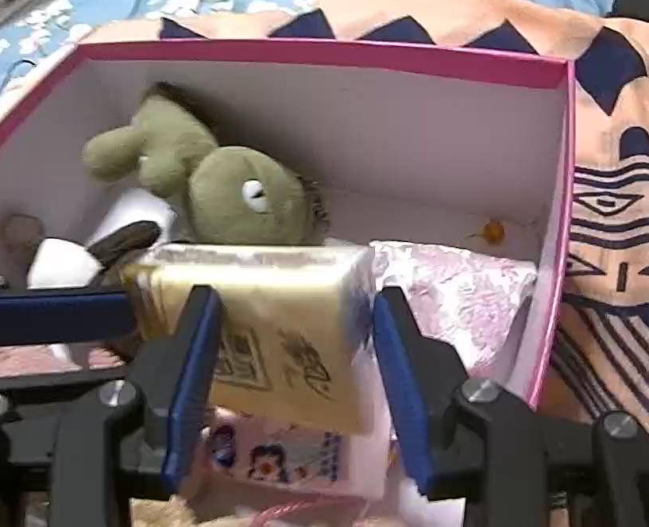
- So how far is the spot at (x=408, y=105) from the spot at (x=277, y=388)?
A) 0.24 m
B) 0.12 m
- B
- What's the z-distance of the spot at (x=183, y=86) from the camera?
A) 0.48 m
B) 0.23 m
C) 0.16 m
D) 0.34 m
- B
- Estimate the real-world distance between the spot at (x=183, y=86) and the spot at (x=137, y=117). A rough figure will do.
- 0.03 m.
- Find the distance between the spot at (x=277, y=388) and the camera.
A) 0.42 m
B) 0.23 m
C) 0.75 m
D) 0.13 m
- D
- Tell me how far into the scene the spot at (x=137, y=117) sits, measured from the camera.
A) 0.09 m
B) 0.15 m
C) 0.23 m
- C
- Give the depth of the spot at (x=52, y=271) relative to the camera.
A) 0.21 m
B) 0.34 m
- A
